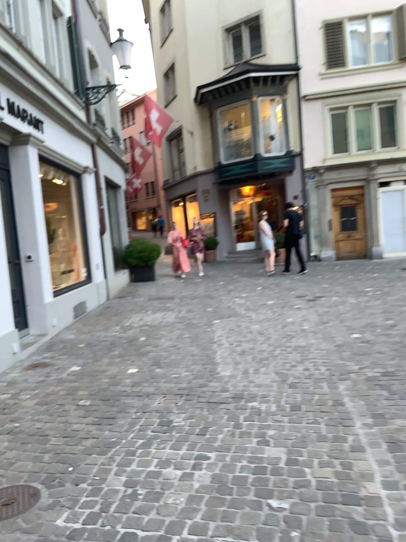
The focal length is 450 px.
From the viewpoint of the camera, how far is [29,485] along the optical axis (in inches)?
97.1

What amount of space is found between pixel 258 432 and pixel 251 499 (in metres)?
0.71

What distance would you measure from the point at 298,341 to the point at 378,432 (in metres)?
2.13

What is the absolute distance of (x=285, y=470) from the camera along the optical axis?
2.44 m

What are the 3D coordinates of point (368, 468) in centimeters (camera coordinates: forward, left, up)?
(243, -89, -108)

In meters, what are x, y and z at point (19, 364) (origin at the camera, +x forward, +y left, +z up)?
(4.74, 1.91, -1.03)

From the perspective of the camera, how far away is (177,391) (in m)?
3.68

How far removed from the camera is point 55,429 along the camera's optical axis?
10.2 feet

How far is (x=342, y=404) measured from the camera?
10.6ft

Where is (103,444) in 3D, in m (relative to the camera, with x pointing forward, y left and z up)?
(2.86, 0.62, -1.13)

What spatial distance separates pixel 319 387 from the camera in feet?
11.7

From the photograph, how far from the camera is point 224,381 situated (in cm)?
386

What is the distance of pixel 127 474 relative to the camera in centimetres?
250

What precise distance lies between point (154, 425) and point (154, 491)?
30.1 inches

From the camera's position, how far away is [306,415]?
10.2ft
